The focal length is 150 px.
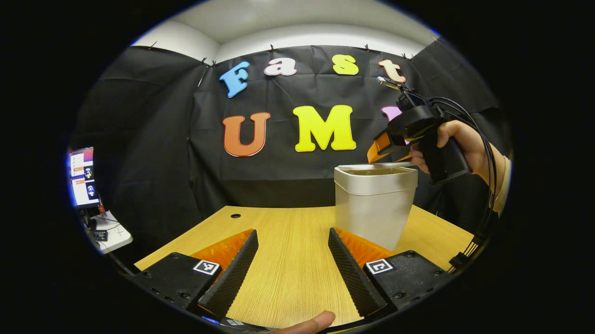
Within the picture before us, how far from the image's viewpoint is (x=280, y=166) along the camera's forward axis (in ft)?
2.59

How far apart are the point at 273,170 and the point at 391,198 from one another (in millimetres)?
617

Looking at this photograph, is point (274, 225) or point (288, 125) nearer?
point (274, 225)

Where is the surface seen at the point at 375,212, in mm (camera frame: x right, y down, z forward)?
(174, 107, 279)

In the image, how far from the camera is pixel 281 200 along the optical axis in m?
0.79

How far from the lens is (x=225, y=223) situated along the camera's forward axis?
0.56m

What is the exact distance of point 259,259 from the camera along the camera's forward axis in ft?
1.14

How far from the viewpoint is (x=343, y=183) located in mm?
335

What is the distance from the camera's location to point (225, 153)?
2.613 ft

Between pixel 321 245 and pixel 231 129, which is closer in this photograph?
pixel 321 245

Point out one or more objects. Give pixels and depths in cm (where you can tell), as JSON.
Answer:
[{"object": "screen", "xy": [83, 176]}, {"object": "wooden desk", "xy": [288, 273], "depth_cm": 28.9}, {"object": "pale desktop bin", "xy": [374, 208], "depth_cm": 27.8}, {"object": "small white side table", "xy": [111, 229]}]

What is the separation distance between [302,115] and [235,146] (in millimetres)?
431

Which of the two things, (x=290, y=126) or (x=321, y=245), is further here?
(x=290, y=126)

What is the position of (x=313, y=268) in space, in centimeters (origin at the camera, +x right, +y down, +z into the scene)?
(4.7, 29.7, 30.7)

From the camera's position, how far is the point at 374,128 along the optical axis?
74.2 cm

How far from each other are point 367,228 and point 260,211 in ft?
1.84

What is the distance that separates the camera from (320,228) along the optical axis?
21.28 inches

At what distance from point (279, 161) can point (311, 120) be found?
0.31m
